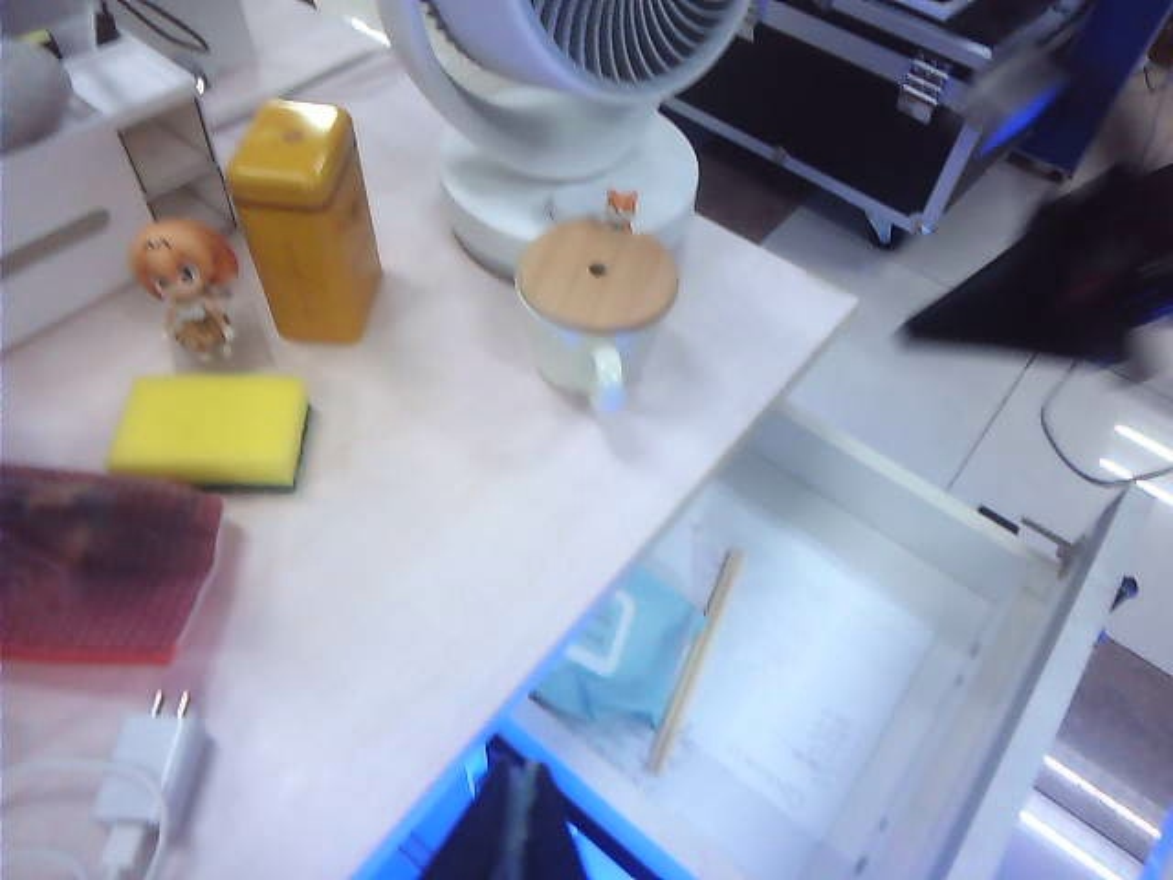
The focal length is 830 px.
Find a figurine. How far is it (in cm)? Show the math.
Pixel: (180, 257)
Opposite edges: (161, 221), (230, 346)
Size in pixels = √((230 - 161)² + (346 - 221)²) = 143 px
Real size ≈ 8.8 cm
Depth = focal length · real size / size in pixels = 830 · 8.8 / 143 = 51.1 cm
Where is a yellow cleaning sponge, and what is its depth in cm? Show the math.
Pixel: (193, 429)
Opposite edges: (119, 426), (302, 432)
Size in pixels = √((302 - 119)² + (432 - 426)²) = 183 px
Real size ≈ 10.4 cm
Depth = focal length · real size / size in pixels = 830 · 10.4 / 183 = 47.2 cm
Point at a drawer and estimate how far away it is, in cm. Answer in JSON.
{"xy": [893, 668], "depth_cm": 64.8}
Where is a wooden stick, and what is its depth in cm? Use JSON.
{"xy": [730, 567], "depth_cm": 68.6}
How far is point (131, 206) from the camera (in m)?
0.576
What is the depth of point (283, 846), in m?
0.396
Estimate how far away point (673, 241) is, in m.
0.648
